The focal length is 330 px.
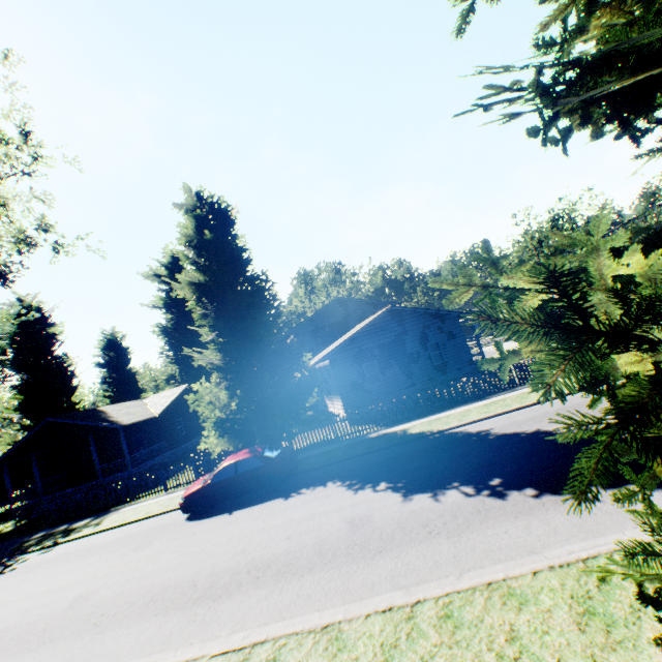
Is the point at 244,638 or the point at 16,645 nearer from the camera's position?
the point at 244,638

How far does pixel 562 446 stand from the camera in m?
9.16

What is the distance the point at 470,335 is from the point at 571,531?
241 ft

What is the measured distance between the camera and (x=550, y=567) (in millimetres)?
5066

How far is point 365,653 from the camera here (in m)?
4.60

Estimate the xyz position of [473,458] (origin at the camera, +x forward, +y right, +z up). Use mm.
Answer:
(10195, 4381, -3935)

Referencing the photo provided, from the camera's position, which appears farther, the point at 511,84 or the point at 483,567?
the point at 483,567

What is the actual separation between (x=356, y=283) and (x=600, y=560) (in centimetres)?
5845

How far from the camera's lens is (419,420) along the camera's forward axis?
16.6 meters

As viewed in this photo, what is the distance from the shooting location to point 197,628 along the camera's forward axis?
6.41 metres

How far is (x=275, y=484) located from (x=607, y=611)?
35.7 feet

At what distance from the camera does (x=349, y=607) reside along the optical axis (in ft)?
18.7

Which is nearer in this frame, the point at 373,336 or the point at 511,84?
the point at 511,84

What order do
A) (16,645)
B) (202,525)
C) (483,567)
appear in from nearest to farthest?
(483,567), (16,645), (202,525)

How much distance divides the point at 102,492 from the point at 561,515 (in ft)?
72.7

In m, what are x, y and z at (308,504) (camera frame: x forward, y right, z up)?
(10.70, -0.72, -5.60)

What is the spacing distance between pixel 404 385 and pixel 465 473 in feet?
42.3

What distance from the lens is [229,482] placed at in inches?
513

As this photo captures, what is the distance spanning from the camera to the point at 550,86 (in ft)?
9.45

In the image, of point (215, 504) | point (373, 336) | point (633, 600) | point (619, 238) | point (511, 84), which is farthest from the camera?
point (373, 336)

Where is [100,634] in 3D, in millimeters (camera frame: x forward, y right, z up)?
(7191, -5000, -6596)

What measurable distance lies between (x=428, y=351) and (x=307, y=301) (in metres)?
45.6

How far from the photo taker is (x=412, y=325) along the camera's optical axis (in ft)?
75.9
